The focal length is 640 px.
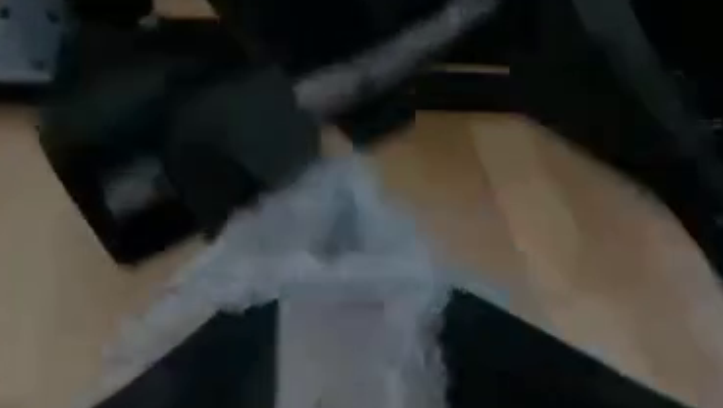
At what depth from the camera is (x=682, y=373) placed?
1.133 feet

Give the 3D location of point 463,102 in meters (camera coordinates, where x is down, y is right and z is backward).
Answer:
(-0.072, 0.072, -0.465)

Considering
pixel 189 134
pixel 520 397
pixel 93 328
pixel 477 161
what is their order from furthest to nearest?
1. pixel 477 161
2. pixel 93 328
3. pixel 189 134
4. pixel 520 397

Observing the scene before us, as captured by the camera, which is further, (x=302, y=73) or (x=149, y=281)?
(x=149, y=281)

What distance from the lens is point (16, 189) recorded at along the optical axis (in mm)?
353

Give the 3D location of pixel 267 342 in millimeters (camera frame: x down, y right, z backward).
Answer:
(19, -13, -88)

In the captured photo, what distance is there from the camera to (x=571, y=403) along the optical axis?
6.8cm

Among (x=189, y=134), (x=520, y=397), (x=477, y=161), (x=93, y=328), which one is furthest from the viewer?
(x=477, y=161)

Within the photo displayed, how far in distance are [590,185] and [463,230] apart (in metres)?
0.105

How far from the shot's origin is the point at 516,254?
0.383m

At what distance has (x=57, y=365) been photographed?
28.7 centimetres

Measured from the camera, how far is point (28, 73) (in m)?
0.390

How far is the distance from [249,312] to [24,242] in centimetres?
29.2

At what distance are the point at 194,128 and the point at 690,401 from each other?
0.299 m

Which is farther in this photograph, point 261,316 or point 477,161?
point 477,161

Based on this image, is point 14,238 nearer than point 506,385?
No

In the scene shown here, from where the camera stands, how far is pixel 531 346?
83 mm

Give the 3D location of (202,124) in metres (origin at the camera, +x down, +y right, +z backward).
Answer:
(-0.019, -0.039, -0.153)

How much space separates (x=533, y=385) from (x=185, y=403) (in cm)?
3.8

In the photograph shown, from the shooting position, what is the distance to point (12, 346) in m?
0.290

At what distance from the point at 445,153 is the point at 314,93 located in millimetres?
261

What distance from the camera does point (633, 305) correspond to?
1.219ft

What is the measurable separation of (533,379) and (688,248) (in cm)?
38.1
